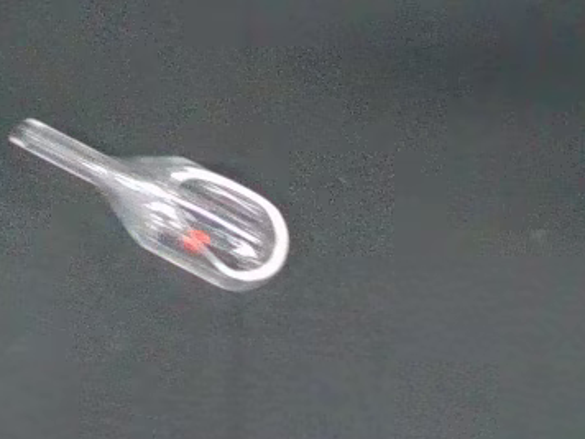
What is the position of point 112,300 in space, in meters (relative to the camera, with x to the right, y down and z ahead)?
(-0.064, 0.029, 0.358)

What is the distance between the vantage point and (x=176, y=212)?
37.7 centimetres

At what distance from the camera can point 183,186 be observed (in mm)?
382

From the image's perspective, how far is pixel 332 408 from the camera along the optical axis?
350 mm

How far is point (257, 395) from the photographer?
0.35 m

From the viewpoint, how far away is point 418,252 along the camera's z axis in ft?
1.26

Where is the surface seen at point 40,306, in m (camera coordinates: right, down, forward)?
(-0.088, 0.031, 0.353)

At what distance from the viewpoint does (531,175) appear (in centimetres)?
40.8

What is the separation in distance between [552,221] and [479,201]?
0.03 m

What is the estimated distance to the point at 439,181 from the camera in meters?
0.40

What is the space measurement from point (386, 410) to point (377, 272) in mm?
54

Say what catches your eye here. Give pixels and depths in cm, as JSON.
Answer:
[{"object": "weighing funnel", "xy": [183, 214], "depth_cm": 37.6}]

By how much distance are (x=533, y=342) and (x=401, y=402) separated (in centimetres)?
5.7

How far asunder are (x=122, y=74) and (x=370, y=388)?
0.16m

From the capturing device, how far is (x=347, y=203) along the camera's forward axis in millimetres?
390
